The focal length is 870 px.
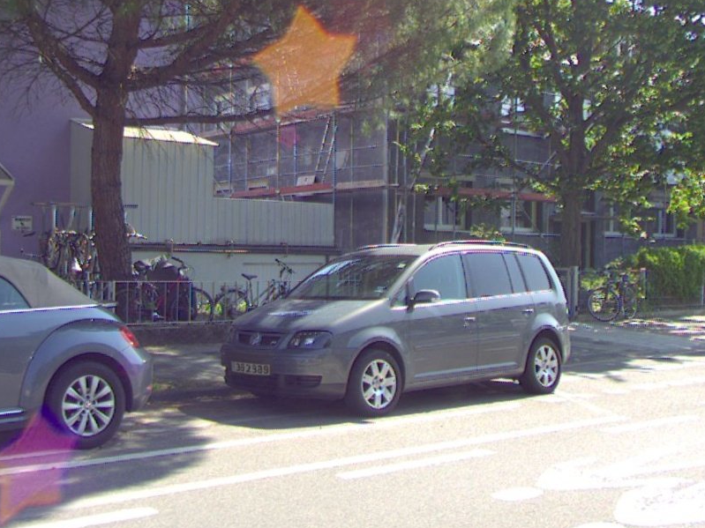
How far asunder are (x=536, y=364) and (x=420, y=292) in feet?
6.90

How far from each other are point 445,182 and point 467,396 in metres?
13.7

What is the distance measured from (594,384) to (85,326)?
19.4 feet

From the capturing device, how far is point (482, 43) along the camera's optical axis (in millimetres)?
13301

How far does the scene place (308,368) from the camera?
8032 mm

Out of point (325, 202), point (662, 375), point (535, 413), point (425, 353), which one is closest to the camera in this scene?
point (535, 413)

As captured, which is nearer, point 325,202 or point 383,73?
point 383,73

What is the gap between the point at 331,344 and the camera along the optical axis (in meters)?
8.07

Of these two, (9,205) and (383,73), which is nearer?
(383,73)

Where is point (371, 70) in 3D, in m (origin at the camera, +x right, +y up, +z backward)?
(0.23, 2.62, -12.34)

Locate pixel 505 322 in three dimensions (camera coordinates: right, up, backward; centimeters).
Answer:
(161, -60, -983)

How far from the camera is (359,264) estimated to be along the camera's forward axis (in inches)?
412

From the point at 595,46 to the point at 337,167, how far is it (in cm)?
781

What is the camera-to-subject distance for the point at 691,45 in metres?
18.2

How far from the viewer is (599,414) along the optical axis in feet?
27.1

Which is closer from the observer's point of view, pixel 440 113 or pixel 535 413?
pixel 535 413

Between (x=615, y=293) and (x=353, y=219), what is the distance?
7237 mm

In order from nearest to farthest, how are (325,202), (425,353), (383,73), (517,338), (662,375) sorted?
(425,353), (517,338), (662,375), (383,73), (325,202)

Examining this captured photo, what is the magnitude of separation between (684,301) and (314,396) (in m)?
15.7

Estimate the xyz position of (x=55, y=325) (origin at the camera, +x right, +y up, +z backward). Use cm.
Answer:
(-223, -45, -628)

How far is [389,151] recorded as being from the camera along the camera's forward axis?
77.9 feet

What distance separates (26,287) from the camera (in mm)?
6273

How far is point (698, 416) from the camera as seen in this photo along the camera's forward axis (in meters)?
8.23
